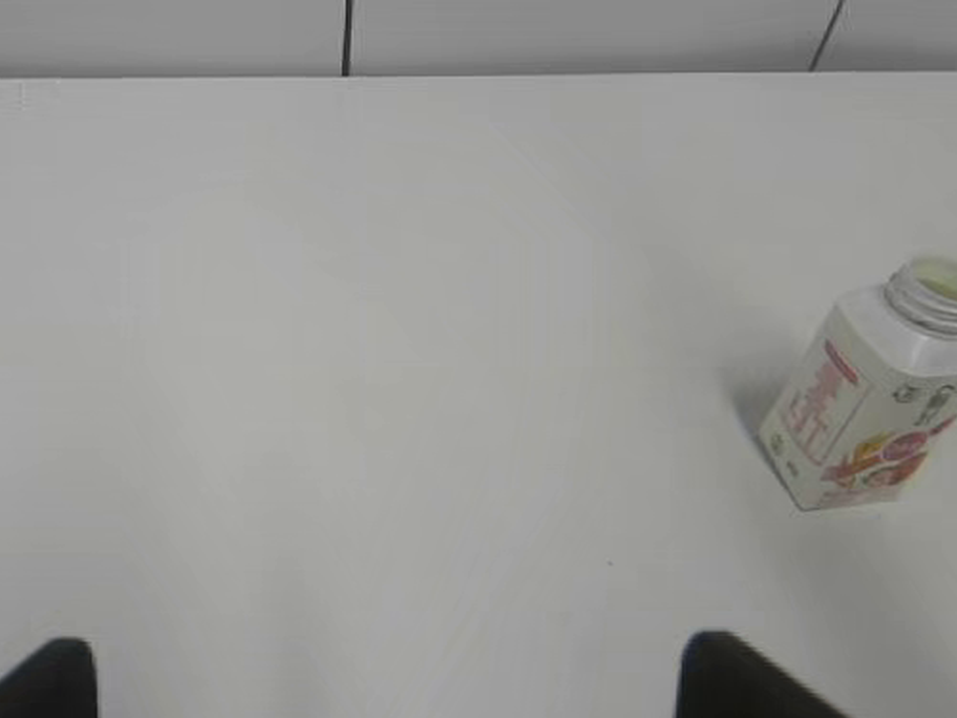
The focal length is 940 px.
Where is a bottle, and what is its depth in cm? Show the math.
Pixel: (873, 396)
Endpoints: (817, 331), (943, 433)
Span in pixels = √((943 - 817)² + (433 - 331)²) = 162 px
Actual span ≈ 6.8 cm
Distance from the camera = focal length · actual span / span in pixels = 940 · 6.8 / 162 = 39.5 cm
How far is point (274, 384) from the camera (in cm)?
48.4
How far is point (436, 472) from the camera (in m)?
0.45
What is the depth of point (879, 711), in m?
0.39
